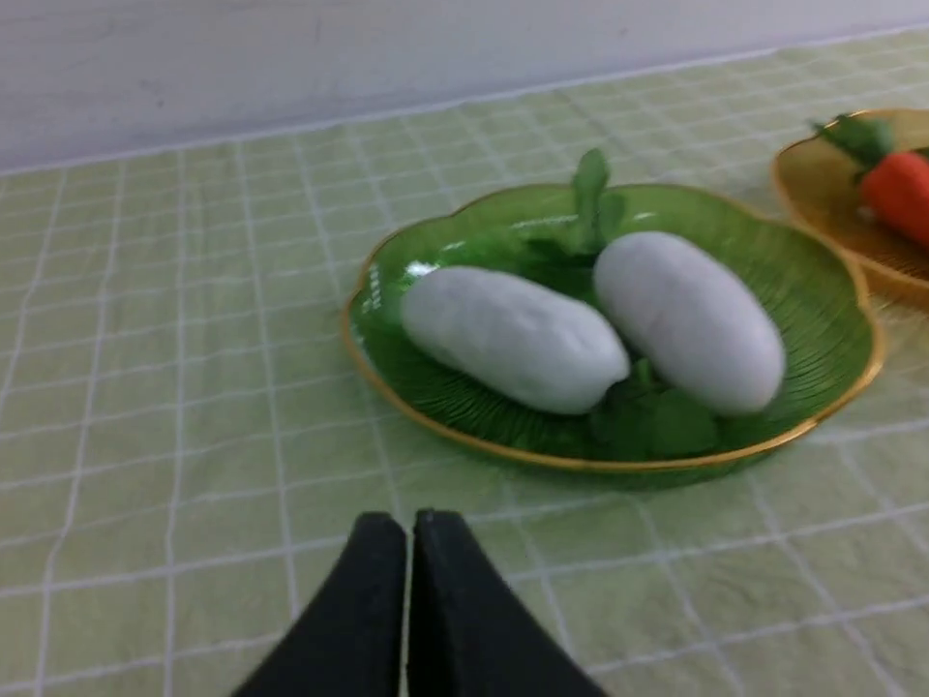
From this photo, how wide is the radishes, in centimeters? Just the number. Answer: 5.3
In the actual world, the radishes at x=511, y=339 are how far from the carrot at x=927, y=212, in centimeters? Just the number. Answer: 26.3
